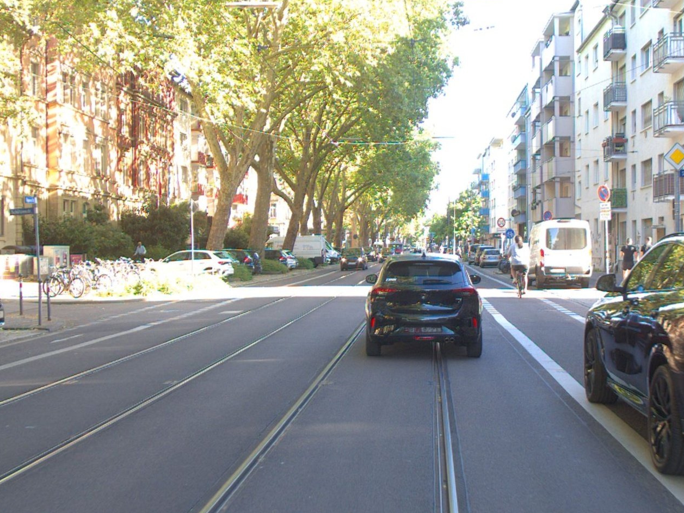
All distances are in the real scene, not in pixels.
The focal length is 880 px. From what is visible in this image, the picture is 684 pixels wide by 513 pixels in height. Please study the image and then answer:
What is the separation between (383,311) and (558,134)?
175ft

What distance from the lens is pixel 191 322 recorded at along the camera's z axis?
62.4 feet

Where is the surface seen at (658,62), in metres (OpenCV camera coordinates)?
(13.62, -7.97, 36.99)

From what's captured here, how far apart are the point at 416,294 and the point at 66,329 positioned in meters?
10.9

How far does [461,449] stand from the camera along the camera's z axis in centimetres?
678

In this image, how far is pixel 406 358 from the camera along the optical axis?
12347 mm

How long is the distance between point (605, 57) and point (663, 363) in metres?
44.7

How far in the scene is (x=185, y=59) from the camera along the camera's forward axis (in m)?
33.0

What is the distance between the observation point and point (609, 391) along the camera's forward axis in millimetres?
8847

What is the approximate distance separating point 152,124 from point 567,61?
1266 inches

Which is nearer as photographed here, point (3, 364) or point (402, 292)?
point (402, 292)

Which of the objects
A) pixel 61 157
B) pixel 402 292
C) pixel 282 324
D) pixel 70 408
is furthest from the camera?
pixel 61 157

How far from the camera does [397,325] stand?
12015 mm

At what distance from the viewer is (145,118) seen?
6712 cm

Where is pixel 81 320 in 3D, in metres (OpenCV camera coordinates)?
(-6.38, 1.50, 22.06)

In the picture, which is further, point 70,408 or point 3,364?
point 3,364

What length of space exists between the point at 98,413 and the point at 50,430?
2.55 feet

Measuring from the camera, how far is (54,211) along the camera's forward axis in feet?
166

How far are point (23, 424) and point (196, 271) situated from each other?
1044 inches

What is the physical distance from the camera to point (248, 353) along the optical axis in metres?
13.2

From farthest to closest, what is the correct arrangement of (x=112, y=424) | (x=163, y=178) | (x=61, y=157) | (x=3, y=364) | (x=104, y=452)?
(x=163, y=178), (x=61, y=157), (x=3, y=364), (x=112, y=424), (x=104, y=452)

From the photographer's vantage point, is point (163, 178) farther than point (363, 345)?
Yes

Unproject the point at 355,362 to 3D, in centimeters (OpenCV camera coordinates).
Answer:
(18, 138, 1200)
